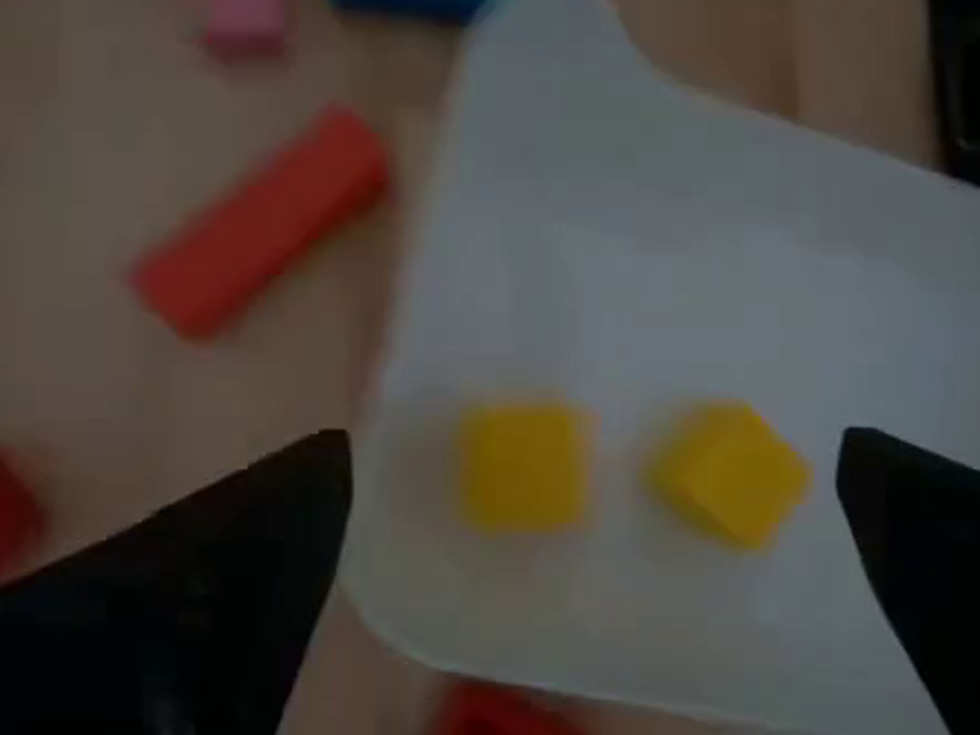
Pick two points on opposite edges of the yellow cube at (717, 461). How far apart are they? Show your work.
Physical size ≈ 3.9 cm
Edges: (679, 430), (784, 517)
Size in pixels = sqrt((784 - 679)^2 + (517 - 430)^2) = 136 px
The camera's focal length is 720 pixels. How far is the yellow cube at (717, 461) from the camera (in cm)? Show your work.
Depth = focal length * physical size / size in pixels = 720 * 3.9 / 136 = 20.6 cm
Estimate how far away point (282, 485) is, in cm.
8.5
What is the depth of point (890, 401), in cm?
24.0
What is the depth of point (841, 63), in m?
0.26
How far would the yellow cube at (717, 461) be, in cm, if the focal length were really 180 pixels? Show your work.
Depth = focal length * physical size / size in pixels = 180 * 3.9 / 136 = 5.2 cm
